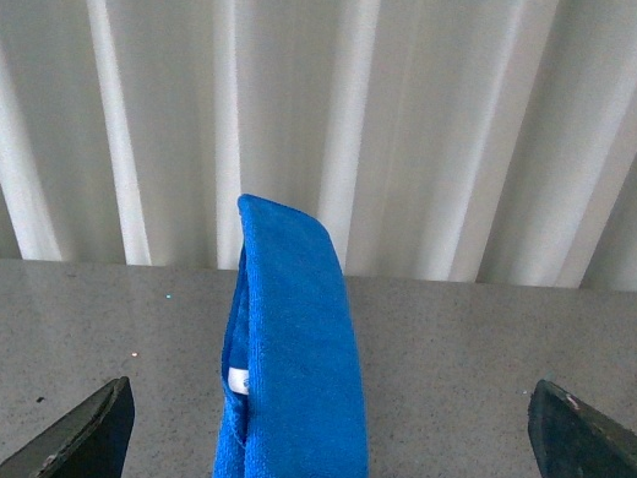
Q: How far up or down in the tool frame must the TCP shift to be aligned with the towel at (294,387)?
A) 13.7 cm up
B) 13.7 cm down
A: B) 13.7 cm down
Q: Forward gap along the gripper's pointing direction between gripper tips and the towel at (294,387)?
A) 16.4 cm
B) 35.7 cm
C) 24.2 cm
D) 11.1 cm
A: A) 16.4 cm
